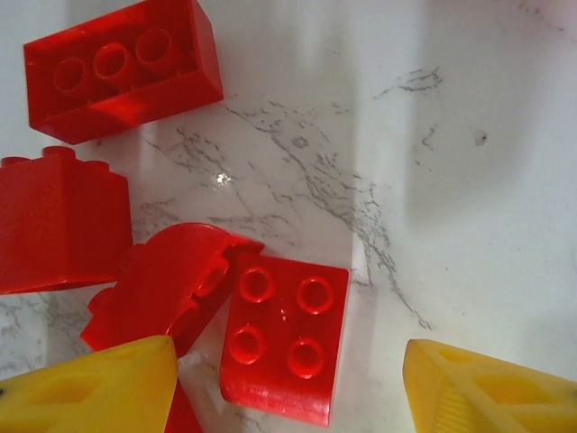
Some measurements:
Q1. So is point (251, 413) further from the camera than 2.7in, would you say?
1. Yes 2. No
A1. 1

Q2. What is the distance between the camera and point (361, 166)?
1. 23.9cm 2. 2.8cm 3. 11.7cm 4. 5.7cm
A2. 3

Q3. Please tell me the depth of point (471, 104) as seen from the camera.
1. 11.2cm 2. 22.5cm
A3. 1

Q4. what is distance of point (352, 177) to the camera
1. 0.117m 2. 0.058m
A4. 1

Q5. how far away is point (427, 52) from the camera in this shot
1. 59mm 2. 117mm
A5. 2

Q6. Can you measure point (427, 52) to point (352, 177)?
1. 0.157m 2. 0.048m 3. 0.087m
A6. 2

